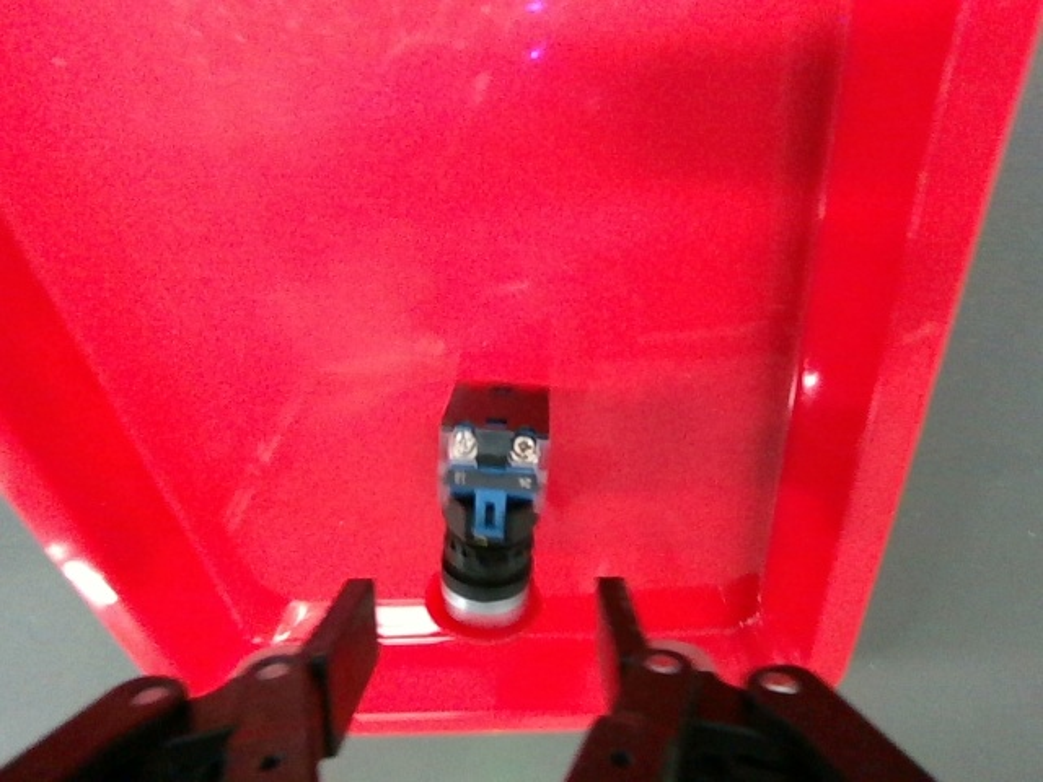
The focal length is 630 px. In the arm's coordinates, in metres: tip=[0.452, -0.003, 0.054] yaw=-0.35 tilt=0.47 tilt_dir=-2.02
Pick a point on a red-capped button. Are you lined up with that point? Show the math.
Red-capped button: pixel (489, 514)
Where the gripper would land: (492, 587)
Error right in the picture ≈ 0.001 m
Error up in the picture ≈ 0.025 m
Picture right, in the arm's axes = (cos(yaw), sin(yaw)) = (cos(-0.35), sin(-0.35)) = (0.939, -0.343)
Picture up, in the arm's axes = (-sin(yaw), cos(yaw)) = (0.343, 0.939)
Move = error right · picture right + error up · picture up = 0.001 · (0.939, -0.343) + 0.025 · (0.343, 0.939) = (0.010, 0.023) m
Target = tip + move = (0.452, -0.003) + (0.010, 0.023) = (0.462, 0.020) m
Distance to move = √(0.010² + 0.023²) = 0.025 m
Lined up (within 0.02 m)? 0.025 ≥ 0.02, so no
